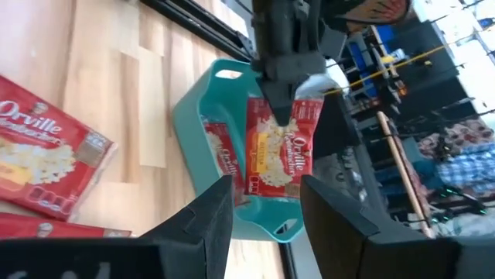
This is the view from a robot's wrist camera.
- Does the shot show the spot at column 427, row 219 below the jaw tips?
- Yes.
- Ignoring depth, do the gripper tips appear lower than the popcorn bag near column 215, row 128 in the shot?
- Yes.
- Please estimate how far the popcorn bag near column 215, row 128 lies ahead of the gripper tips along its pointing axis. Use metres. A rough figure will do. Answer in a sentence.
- Counting only the direction the gripper points, the popcorn bag near column 215, row 128 is ahead of the jaw tips by 0.34 m.
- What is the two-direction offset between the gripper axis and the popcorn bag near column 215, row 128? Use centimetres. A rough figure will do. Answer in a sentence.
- To center the popcorn bag near column 215, row 128 on the tool axis, the gripper moves 6 cm to the left and 8 cm down.
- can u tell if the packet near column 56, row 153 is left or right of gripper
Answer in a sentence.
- With respect to the fingers, the packet near column 56, row 153 is located on the left.
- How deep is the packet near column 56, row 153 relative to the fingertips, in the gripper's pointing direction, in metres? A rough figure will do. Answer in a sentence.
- The remaining forward travel before the fingers are even with the packet near column 56, row 153 is 0.14 m.
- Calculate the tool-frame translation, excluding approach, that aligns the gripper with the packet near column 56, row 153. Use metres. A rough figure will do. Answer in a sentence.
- The in-plane displacement from the gripper axis to the packet near column 56, row 153 amounts to 0.21 m to the left and 0.05 m down.
